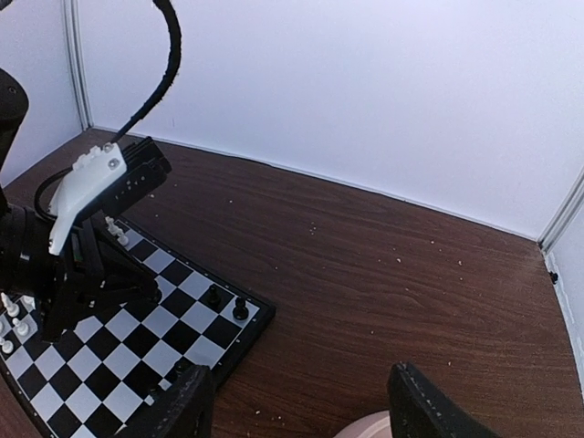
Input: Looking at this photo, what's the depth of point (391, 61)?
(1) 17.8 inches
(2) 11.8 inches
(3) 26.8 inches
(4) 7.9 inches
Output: (1) 17.8 inches
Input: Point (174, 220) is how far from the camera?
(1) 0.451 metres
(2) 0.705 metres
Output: (1) 0.451 metres
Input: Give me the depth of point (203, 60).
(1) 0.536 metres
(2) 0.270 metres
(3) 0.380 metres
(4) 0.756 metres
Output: (1) 0.536 metres
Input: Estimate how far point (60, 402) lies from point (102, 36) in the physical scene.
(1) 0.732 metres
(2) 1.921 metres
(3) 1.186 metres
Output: (1) 0.732 metres
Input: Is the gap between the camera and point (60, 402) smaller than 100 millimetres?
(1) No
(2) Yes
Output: (1) No
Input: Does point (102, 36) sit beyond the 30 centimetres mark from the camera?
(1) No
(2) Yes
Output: (2) Yes
